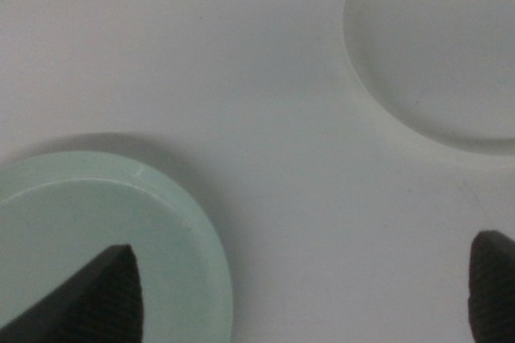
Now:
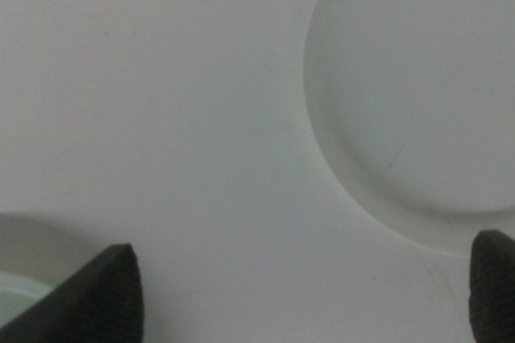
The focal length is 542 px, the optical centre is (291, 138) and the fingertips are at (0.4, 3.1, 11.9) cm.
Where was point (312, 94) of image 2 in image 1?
[350, 54]
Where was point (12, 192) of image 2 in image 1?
[125, 118]
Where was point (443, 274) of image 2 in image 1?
[472, 189]
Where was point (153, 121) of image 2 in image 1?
[232, 72]
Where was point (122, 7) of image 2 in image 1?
out of view
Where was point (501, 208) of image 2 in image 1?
[511, 136]
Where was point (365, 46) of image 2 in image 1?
[390, 22]
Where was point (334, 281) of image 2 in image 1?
[376, 192]
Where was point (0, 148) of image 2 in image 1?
[119, 89]
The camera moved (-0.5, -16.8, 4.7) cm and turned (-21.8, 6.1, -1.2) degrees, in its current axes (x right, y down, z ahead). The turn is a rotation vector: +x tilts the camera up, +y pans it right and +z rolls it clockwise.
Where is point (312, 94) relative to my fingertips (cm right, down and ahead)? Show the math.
Same point in image 1: (350, 54)
Lens distortion: small
Corrected for the turn = (350, 54) rotated by (21.8, -6.1, 1.2) degrees = (300, -180)
Shift in y = -180 - 94 = -274 px
Pixels from centre = -180 - 138 = -318 px
Depth = (focal length · move down - pixels from centre · move ahead) / shift = (542 · (-16.8) - (-318) · 4.7) / (-274) = (-9105.6 - (-1494.6)) / (-274) = -7611 / (-274) = 27.8 cm
Right of the camera = (x - centre x) · depth / focal length = (312 - 291) · 27.8 / 542 = 1.1 cm
Down from the camera = (y - centre y) · depth / focal length = (94 - 138) · 27.8 / 542 = -2.3 cm
From the fingertips = (right, down, depth) - fingertips = (1.1, -2.3, 27.8) - (0.4, 3.1, 11.9) = (0.7, -5.4, 15.9) cm
Would closing now pinch that exact spot? no
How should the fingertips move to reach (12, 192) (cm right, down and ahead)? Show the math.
Same point in image 1: (125, 118)
Lens distortion: small
Corrected for the turn = (125, 118) rotated by (21.8, -6.1, 1.2) degrees = (42, -113)
Shift in y = -113 - 192 = -305 px
Pixels from centre = -113 - 138 = -251 px
Depth = (focal length · move down - pixels from centre · move ahead) / shift = (542 · (-16.8) - (-251) · 4.7) / (-305) = (-9105.6 - (-1179.7)) / (-305) = -7925.9 / (-305) = 26.0 cm
Right of the camera = (x - centre x) · depth / focal length = (12 - 291) · 26.0 / 542 = -13.4 cm
Down from the camera = (y - centre y) · depth / focal length = (192 - 138) · 26.0 / 542 = 2.6 cm
From the fingertips = (right, down, depth) - fingertips = (-13.4, 2.6, 26.0) - (0.4, 3.1, 11.9) = (-13.8, -0.5, 14.1) cm
Would closing now pinch that exact spot? no
